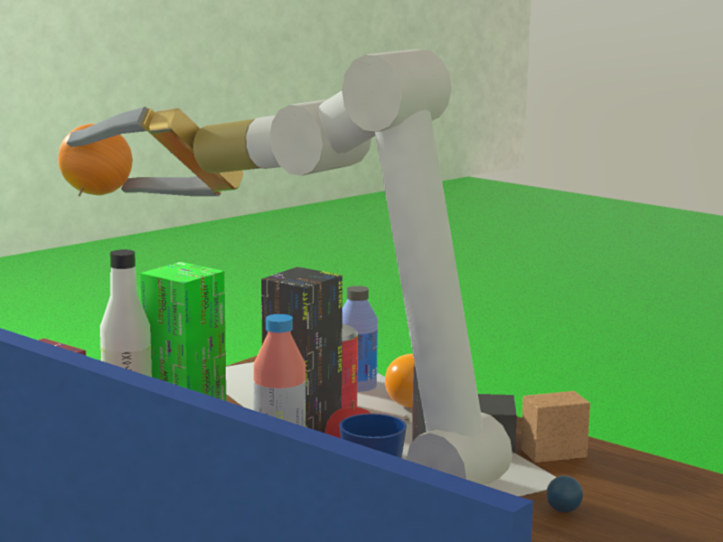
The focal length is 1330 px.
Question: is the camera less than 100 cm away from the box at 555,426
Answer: nope

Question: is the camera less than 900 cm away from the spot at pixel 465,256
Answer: yep

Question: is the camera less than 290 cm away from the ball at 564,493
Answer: yep

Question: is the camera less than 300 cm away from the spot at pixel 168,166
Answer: nope

